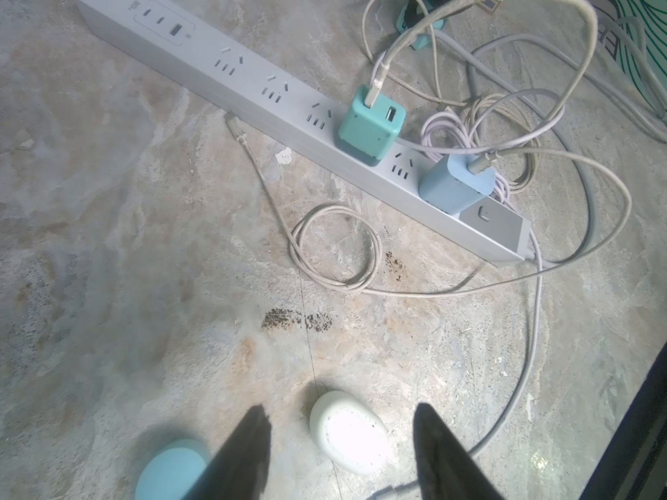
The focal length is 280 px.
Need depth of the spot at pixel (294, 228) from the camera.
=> Approximately 0.25 m
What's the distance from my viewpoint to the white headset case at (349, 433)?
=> Approximately 0.19 m
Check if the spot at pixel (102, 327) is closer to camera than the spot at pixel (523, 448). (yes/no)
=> Yes
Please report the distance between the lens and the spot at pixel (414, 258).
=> Approximately 0.27 m
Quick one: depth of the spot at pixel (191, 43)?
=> Approximately 0.24 m
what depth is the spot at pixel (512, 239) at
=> Approximately 0.26 m
